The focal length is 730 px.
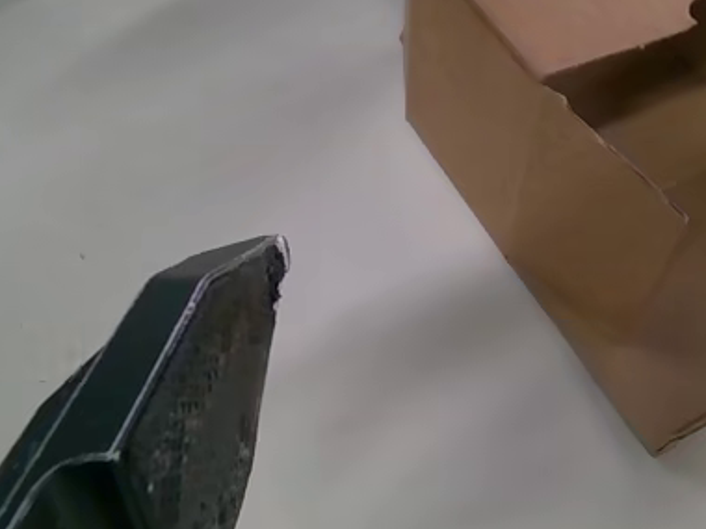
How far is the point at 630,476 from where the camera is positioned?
17.3cm

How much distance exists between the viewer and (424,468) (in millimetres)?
181

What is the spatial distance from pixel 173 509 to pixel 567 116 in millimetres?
124

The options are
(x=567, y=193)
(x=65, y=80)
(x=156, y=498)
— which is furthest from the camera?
(x=65, y=80)

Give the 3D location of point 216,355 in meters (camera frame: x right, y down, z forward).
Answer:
(-0.014, 0.009, 0.079)

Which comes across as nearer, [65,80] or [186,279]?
[186,279]

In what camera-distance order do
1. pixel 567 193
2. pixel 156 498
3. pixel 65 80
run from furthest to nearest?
pixel 65 80, pixel 567 193, pixel 156 498

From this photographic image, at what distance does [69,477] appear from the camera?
0.200 feet

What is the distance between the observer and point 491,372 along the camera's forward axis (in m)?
0.19

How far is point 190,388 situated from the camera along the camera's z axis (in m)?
0.07

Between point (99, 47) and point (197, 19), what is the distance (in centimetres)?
3.6

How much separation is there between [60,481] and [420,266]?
161 millimetres

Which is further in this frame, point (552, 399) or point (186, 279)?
point (552, 399)

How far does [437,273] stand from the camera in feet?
0.70

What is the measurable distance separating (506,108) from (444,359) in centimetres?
6.9

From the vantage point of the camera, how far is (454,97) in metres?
0.20

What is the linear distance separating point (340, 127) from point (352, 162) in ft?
0.05

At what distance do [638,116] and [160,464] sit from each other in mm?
216

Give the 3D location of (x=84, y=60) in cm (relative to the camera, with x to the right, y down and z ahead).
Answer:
(-9.5, -7.3, 26.6)

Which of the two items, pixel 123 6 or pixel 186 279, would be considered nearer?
pixel 186 279

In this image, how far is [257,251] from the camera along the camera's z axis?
9.7 centimetres

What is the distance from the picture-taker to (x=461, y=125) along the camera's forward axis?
20.4 cm

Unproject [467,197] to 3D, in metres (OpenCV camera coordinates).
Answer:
(0.035, -0.020, 0.218)
